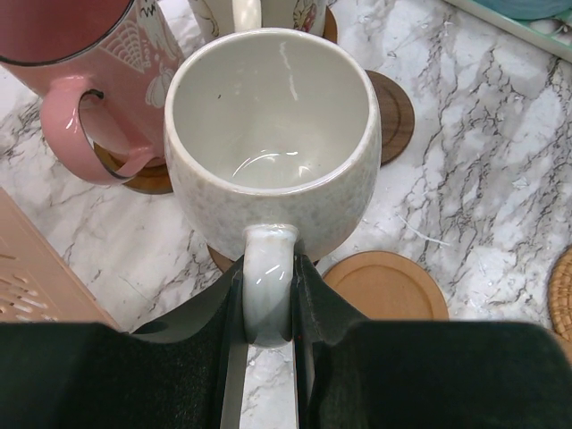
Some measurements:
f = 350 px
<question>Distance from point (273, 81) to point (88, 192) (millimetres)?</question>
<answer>202</answer>
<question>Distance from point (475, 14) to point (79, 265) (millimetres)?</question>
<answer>380</answer>
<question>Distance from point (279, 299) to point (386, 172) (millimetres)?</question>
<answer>179</answer>
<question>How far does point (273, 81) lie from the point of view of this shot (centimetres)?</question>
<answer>15.7</answer>
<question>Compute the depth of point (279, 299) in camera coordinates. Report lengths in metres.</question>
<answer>0.115</answer>
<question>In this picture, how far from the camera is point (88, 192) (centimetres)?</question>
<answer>28.0</answer>
